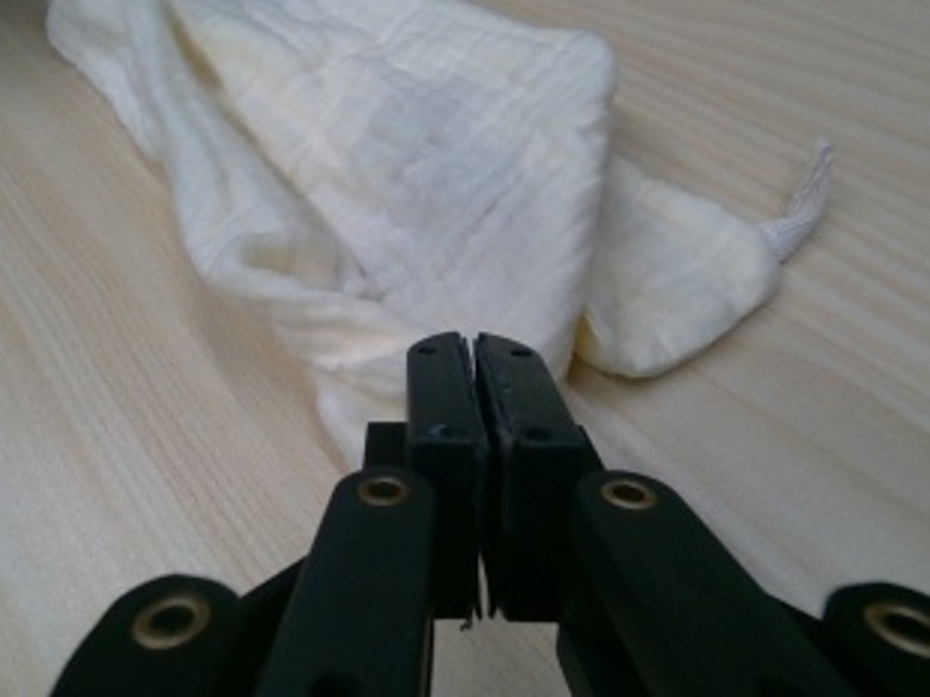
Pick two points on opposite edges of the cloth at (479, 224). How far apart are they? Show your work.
Real span ≈ 16.3 cm
Endpoints: (180, 224), (814, 224)
Span in pixels = 814 - 180 = 634 px
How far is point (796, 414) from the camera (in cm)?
13.6
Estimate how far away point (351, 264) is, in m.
0.178
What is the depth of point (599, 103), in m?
0.181
